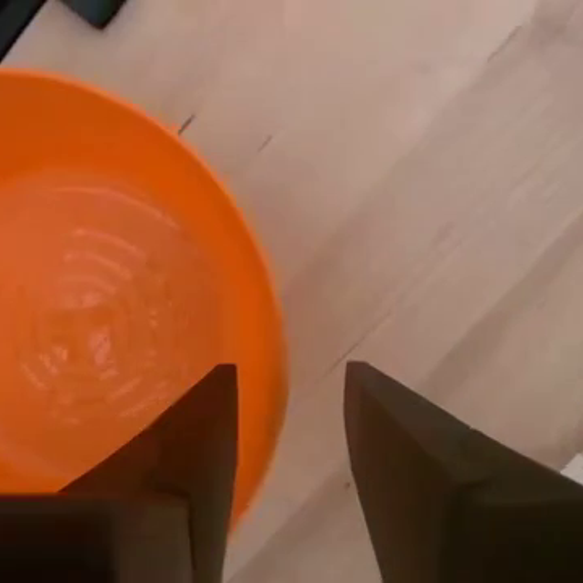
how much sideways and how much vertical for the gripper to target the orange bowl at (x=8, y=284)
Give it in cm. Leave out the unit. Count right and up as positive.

-7.6, +0.7

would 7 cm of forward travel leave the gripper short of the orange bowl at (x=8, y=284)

no

